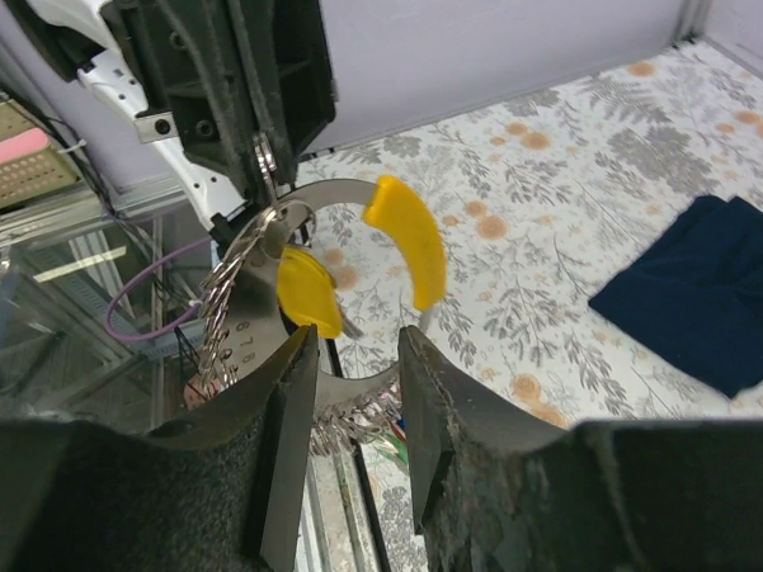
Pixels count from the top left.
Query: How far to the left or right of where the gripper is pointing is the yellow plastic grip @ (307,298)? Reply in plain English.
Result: Something like 0.014 metres left.
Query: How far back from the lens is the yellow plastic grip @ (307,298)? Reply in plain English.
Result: 0.138 metres from the camera.
